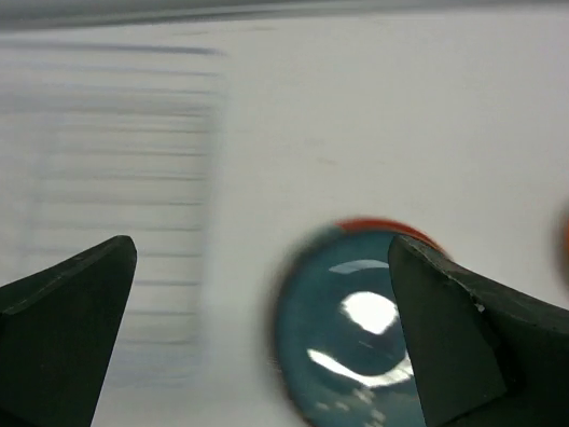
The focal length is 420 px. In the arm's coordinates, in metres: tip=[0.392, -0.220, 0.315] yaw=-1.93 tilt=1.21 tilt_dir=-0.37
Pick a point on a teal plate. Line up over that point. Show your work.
Teal plate: pixel (348, 366)
Spot straight below the gripper: (263, 309)
Offset right in the image ≈ 0.085 m
Offset up in the image ≈ -0.056 m
Image right, in the arm's axes = (cos(yaw), sin(yaw)) = (cos(-1.93), sin(-1.93)) = (-0.352, -0.936)
Image up, in the arm's axes = (-sin(yaw), cos(yaw)) = (0.936, -0.352)
Move = offset right · image right + offset up · image up = 0.085 · (-0.352, -0.936) + (-0.056) · (0.936, -0.352) = (-0.082, -0.060) m
Target = tip + move = (0.392, -0.220) + (-0.082, -0.060) = (0.310, -0.280) m
Length of the move = √((-0.082)² + (-0.060)²) = 0.102 m
Lined up to begin with (within 0.02 m)? 0.102 ≥ 0.02, so no
